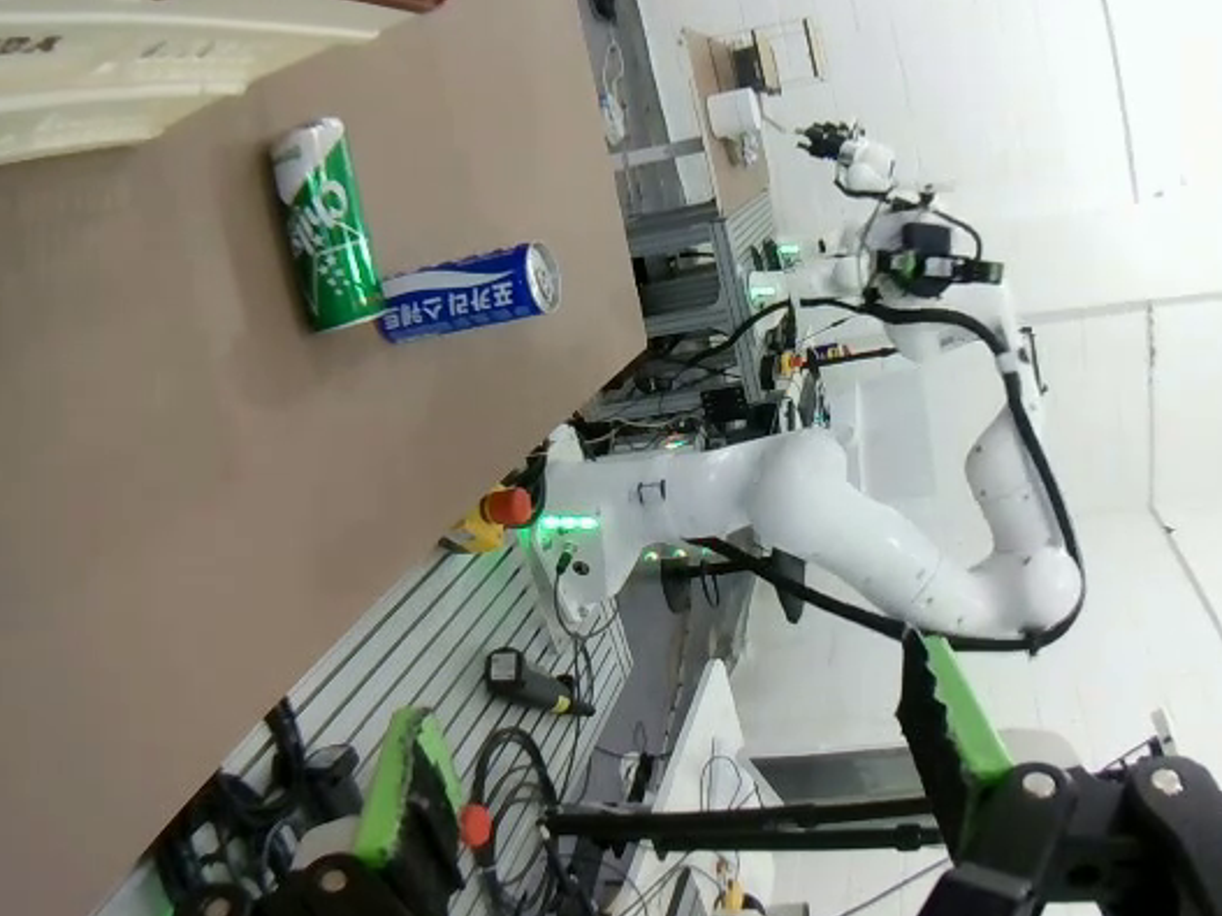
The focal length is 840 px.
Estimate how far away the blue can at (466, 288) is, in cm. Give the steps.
True span ≈ 5.0 cm
Endpoints: (461, 260), (474, 329)
Apparent span = √((474 − 461)² + (329 − 260)²) = 70 px
Distance = focal length × true span ÷ apparent span = 840 × 5.0 ÷ 70 = 60.0 cm
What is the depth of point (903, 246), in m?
0.996
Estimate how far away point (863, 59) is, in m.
3.806
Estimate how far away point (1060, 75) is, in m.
3.475
